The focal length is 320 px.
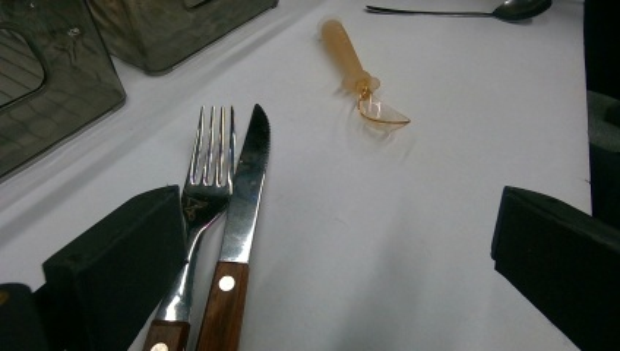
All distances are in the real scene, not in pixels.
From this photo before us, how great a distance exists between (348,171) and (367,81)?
0.074m

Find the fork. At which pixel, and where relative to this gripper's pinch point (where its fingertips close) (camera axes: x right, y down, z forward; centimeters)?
(208, 171), offset (-6.1, -0.9, 4.8)

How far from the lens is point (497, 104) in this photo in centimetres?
22.6

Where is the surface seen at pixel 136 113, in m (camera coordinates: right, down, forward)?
(-0.103, -0.037, 0.188)

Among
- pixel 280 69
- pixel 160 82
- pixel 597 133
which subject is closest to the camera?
pixel 160 82

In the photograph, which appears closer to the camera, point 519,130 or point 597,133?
point 519,130

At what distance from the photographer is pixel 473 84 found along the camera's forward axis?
23.9cm

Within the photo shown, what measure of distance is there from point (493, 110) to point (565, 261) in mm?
185

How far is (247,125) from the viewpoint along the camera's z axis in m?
0.190

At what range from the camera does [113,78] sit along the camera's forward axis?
17.7cm

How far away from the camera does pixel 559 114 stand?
0.224 meters

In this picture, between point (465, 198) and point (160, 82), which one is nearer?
point (465, 198)

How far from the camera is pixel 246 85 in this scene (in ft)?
0.700

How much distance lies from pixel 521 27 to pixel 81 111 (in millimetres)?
375

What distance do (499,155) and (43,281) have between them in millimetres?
237

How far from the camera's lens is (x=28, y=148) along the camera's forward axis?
0.153 metres

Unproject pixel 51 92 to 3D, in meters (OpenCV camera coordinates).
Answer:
(-0.124, -0.040, 0.151)

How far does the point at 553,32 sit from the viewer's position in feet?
1.002
